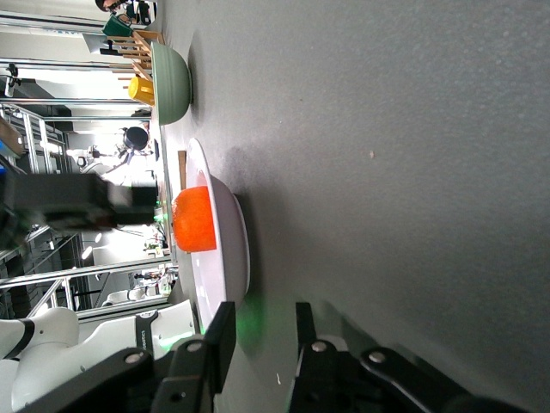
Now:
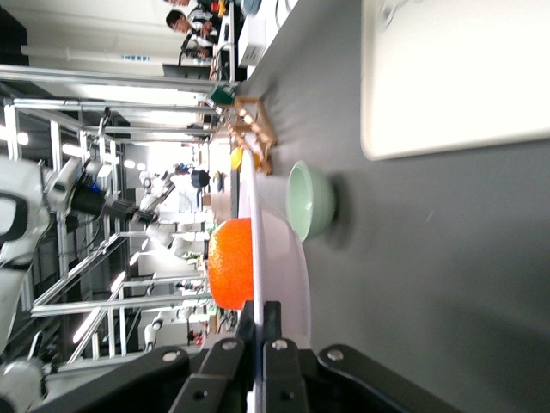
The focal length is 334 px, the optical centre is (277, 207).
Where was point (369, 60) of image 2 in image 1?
out of view
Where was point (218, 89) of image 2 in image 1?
[112, 21]
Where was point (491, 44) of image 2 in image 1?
out of view
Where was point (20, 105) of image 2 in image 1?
out of view
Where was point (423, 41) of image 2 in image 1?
out of view
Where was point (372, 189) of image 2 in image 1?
[199, 38]
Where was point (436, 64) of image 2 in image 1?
out of view
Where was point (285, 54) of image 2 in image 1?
out of view
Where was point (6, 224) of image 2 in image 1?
out of view
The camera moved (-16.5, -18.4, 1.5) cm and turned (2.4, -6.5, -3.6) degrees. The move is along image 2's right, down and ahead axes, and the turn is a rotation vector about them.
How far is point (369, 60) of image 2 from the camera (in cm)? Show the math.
Match in image 1: out of view, so can't triangulate
Estimated depth ~ 42.9 cm
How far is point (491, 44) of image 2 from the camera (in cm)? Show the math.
Match in image 1: out of view, so can't triangulate
Estimated depth ~ 25.6 cm
